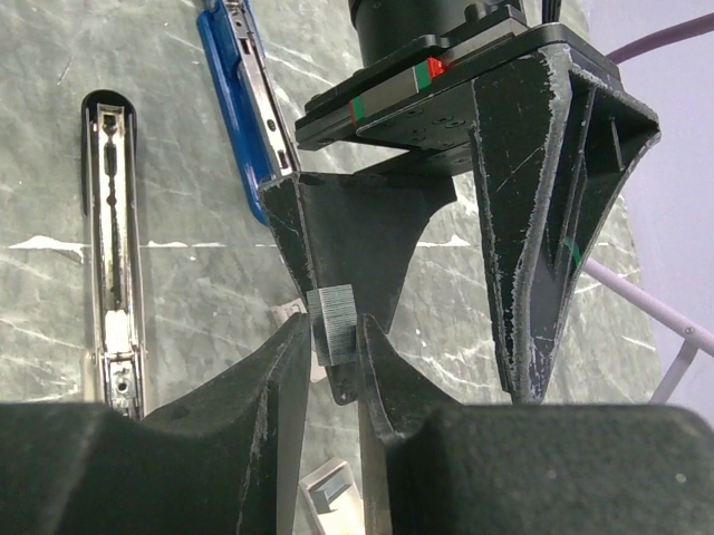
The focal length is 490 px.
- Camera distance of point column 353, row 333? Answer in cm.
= 16.1
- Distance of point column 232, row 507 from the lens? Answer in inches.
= 2.4
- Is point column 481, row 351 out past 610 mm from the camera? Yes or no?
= No
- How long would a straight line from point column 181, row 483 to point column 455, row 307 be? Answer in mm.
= 368
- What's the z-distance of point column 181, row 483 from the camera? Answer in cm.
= 5.0
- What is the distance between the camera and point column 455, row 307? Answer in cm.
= 40.3
